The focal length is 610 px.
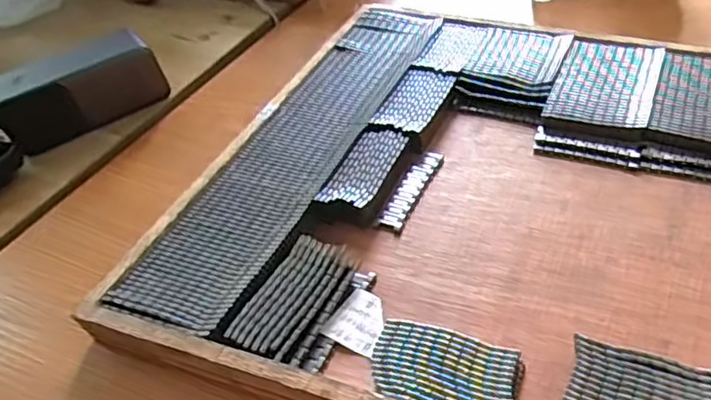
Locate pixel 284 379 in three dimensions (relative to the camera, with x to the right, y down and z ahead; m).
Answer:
(-0.036, 0.098, 0.344)

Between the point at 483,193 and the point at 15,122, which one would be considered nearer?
the point at 483,193

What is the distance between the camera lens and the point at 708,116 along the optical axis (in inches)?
16.79

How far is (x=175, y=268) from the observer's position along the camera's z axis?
0.424m

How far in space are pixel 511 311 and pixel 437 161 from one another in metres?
0.152

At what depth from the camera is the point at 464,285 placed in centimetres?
38.7

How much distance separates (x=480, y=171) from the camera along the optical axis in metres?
0.459

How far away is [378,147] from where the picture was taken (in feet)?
1.548

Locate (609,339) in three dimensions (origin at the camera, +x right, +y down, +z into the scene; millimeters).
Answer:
(151, 83, 337)

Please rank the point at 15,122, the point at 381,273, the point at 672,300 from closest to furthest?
the point at 672,300, the point at 381,273, the point at 15,122

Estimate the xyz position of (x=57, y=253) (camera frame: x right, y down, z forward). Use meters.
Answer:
(-0.214, 0.041, 0.505)

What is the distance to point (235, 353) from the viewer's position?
36.4 cm

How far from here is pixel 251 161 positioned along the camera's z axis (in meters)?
0.483

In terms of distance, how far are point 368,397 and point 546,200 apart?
19.6 centimetres

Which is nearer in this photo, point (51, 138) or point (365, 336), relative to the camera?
point (365, 336)

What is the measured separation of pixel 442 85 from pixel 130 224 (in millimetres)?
280

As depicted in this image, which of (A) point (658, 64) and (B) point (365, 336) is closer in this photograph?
(B) point (365, 336)

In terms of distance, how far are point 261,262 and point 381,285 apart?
3.11 inches

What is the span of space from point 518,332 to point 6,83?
464mm

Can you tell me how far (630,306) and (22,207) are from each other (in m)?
0.462

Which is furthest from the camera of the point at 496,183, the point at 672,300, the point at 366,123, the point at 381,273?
the point at 366,123

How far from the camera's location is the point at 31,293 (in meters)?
0.476

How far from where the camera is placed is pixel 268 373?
0.348 metres
